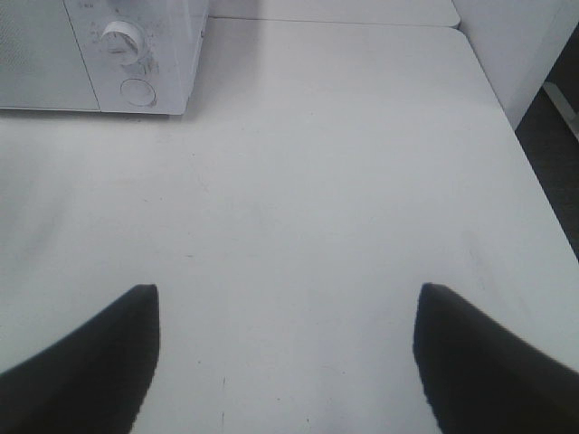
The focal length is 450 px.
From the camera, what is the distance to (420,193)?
18.83 inches

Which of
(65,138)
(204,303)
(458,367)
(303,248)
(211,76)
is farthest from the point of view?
(211,76)

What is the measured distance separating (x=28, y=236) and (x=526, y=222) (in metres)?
0.48

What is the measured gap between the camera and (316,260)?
1.365 feet

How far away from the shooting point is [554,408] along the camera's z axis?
2.60 inches

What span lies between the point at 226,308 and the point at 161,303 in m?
0.06

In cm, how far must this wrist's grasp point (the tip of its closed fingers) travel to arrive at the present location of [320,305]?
27.5

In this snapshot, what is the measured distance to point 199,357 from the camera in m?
0.35

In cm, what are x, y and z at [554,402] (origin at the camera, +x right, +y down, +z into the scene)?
(3.9, 3.0, 6.7)

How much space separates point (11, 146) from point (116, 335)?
1.599 ft

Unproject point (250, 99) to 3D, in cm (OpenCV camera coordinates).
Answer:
(-4.9, -12.6, 56.4)

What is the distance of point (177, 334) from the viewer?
367 mm

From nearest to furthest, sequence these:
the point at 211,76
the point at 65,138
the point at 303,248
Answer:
the point at 303,248 < the point at 65,138 < the point at 211,76

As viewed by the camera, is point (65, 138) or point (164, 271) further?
point (65, 138)

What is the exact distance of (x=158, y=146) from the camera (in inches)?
19.75

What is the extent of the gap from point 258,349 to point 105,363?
0.949ft

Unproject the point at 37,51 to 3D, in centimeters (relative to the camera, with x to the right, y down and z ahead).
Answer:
(-24.8, -14.7, 45.0)

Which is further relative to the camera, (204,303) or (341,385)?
(204,303)

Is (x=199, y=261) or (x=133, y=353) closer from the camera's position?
(x=133, y=353)

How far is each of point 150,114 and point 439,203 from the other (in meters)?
0.34

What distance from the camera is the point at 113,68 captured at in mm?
464

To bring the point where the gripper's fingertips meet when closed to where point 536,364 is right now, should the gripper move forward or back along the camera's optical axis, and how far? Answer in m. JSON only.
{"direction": "back", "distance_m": 0.040}

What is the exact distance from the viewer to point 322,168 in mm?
493

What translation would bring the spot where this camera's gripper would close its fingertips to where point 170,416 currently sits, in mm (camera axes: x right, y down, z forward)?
(-86, 125, 208)

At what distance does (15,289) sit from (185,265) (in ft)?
0.46

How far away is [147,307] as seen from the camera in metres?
0.11

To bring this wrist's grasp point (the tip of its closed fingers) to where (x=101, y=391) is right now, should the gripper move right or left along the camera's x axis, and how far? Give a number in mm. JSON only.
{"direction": "left", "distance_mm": 35}
